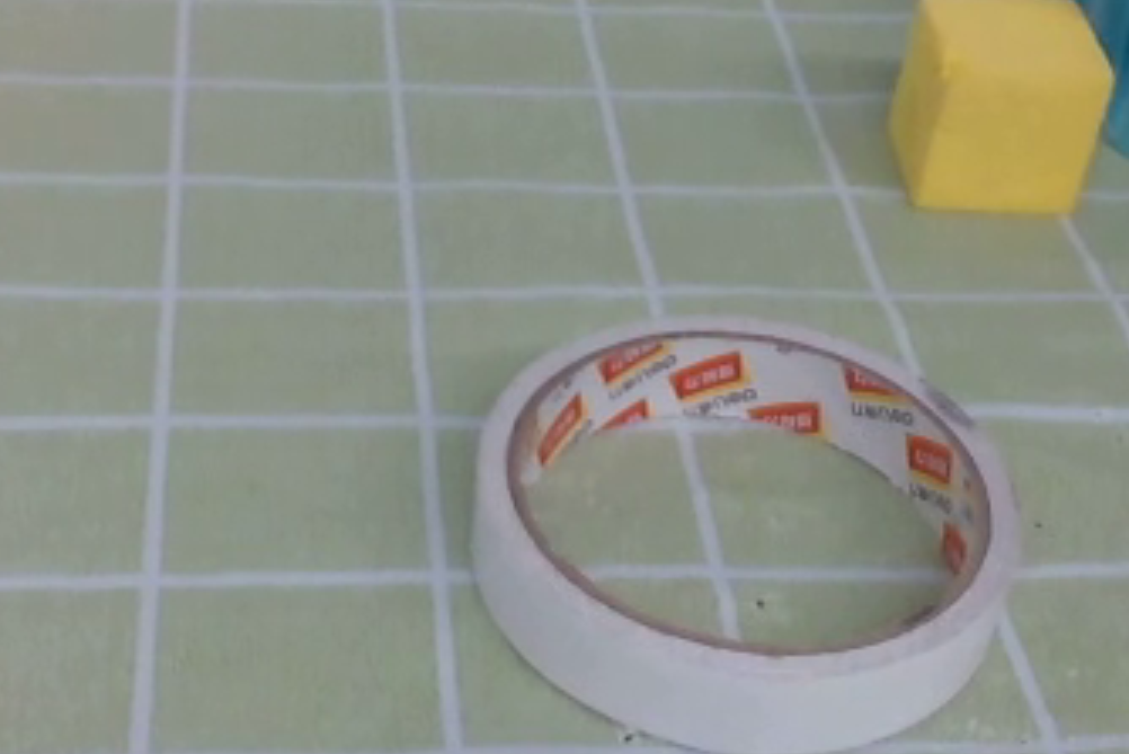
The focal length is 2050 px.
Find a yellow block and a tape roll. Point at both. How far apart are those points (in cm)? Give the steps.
Yellow block: pixel (1002, 96), depth ≈ 47.8 cm
Tape roll: pixel (708, 691), depth ≈ 34.5 cm
Gap across the image ≈ 14.7 cm
Depth gap = 47.8 − 34.5 = 13.3 cm
Straight-line distance = √(gap across the image² + depth gap²) = √(14.7² + 13.3²) = 19.8 cm
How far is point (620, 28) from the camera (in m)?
0.559
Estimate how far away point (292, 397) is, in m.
0.416
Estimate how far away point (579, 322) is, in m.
0.448
